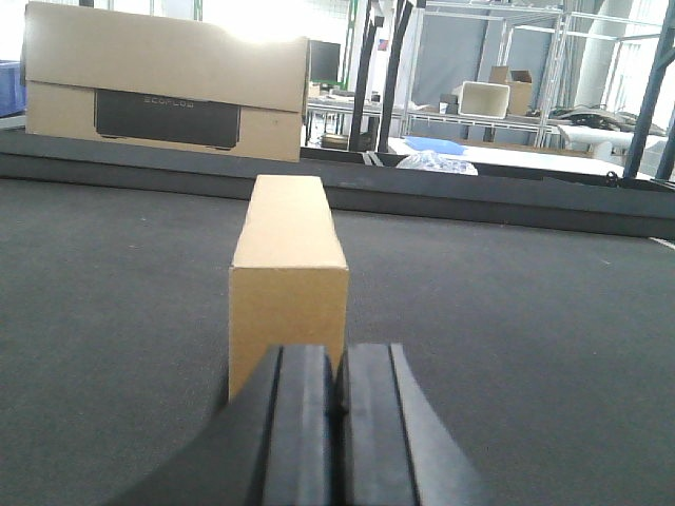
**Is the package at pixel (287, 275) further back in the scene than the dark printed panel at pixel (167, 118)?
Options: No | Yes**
No

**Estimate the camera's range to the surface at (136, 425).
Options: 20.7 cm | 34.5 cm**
34.5 cm

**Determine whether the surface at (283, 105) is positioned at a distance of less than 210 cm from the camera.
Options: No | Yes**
Yes

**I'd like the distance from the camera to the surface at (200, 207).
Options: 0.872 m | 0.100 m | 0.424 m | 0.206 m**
0.872 m

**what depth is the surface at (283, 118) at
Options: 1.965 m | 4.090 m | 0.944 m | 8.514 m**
0.944 m

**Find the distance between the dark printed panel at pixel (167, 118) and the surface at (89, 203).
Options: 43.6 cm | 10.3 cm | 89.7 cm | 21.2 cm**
21.2 cm

